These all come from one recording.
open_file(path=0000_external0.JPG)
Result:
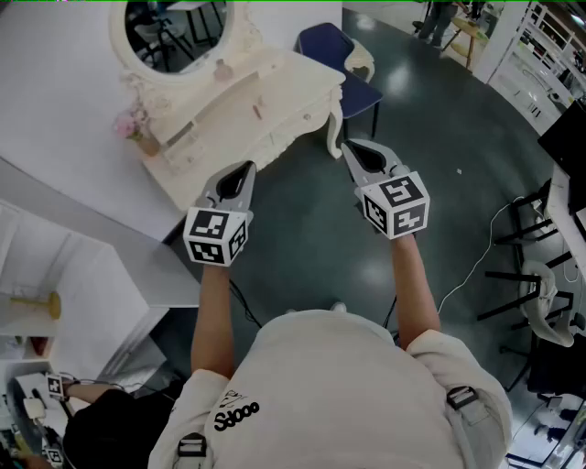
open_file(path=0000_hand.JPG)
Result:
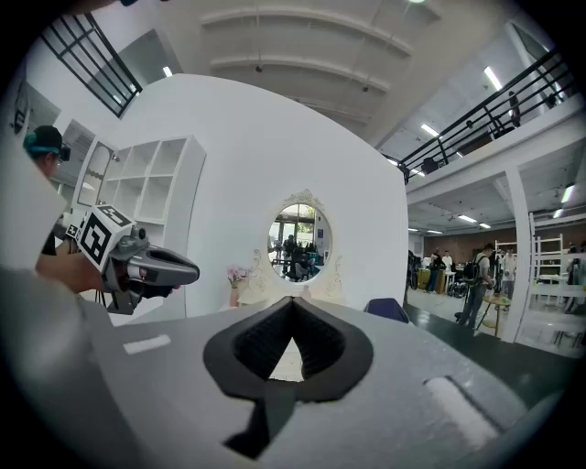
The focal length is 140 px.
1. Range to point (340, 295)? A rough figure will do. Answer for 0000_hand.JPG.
94cm.
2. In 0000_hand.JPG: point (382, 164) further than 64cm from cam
Yes.
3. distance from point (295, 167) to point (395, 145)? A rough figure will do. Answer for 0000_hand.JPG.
494cm.
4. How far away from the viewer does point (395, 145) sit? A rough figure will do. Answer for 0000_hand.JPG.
358cm.
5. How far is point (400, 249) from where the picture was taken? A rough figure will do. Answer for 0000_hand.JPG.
107cm.
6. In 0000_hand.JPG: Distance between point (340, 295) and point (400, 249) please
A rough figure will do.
71cm.
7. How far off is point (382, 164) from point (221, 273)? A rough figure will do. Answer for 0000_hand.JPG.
169cm.
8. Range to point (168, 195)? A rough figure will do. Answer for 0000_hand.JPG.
68cm.
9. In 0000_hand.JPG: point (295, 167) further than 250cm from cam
No.
